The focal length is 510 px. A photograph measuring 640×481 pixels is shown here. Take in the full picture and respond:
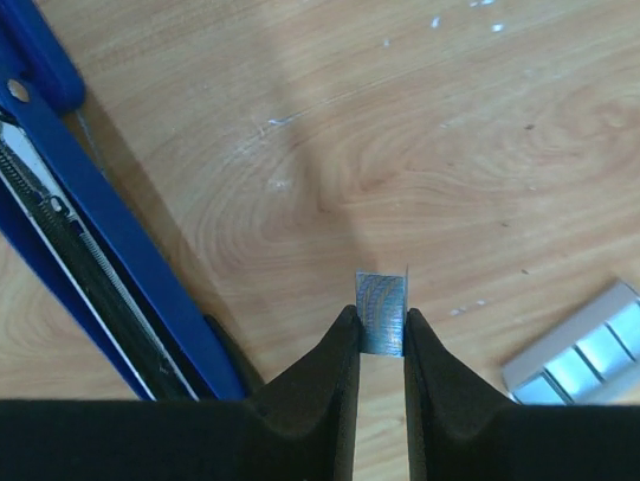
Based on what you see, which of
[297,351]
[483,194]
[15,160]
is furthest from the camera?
[297,351]

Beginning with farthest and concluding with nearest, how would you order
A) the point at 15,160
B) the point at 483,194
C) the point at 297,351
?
the point at 297,351, the point at 483,194, the point at 15,160

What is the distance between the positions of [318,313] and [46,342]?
0.093 metres

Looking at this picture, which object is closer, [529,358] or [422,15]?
[422,15]

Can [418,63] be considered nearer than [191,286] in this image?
Yes

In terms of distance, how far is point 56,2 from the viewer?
0.481 feet

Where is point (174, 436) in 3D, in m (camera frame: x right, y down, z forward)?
(-0.009, 0.013, 0.034)

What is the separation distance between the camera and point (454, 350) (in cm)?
17.9

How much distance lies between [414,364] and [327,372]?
0.018m

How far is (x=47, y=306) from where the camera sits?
17.9 centimetres

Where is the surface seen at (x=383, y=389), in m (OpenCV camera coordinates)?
(0.024, 0.055, 0.186)

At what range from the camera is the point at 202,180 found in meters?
0.162

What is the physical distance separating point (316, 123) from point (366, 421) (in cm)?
11.1

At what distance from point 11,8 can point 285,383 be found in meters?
0.120

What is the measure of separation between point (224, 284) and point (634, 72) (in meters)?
0.145

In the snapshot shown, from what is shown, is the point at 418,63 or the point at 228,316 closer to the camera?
the point at 418,63

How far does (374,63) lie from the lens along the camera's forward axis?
14.8cm

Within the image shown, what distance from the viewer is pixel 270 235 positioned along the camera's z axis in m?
0.167

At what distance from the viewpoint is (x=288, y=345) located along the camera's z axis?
18.1 centimetres

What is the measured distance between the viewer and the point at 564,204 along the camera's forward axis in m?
0.159

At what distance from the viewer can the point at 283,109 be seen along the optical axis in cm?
15.3

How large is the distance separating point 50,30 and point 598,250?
17.8 cm

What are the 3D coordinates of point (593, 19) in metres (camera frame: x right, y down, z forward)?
(0.079, -0.064, 0.140)
